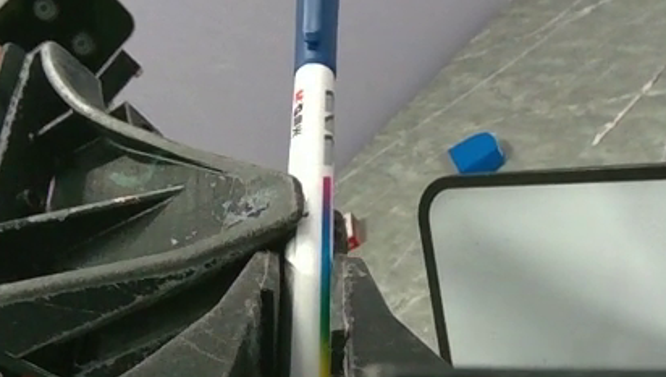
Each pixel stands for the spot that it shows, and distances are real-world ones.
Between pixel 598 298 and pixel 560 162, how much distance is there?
340mm

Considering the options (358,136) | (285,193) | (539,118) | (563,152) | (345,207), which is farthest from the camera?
(358,136)

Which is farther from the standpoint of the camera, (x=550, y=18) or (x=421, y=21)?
(x=421, y=21)

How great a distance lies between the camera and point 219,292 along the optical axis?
0.15 m

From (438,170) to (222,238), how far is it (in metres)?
0.55

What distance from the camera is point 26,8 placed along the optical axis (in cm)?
24.3

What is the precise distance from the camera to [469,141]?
2.099ft

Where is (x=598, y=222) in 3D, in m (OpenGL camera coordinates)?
(0.096, -0.012, -0.251)

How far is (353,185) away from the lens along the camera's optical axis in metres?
0.75

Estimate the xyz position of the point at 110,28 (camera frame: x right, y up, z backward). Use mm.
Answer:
(-82, 59, -260)

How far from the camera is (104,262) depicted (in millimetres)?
159

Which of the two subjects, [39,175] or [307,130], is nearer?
[307,130]

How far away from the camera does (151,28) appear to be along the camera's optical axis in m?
0.68

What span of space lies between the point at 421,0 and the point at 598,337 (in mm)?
629

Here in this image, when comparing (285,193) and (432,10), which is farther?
(432,10)

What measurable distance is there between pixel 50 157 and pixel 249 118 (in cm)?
56.1

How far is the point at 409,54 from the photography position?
83.3 centimetres

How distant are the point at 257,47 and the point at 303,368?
2.106 feet

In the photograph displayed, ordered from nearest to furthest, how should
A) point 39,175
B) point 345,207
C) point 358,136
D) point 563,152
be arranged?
point 39,175
point 563,152
point 345,207
point 358,136

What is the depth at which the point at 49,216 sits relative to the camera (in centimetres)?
16.2

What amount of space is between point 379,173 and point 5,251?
58.4cm

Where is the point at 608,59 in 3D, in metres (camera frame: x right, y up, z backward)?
(0.257, 0.121, -0.650)

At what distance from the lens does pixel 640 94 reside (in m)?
0.59
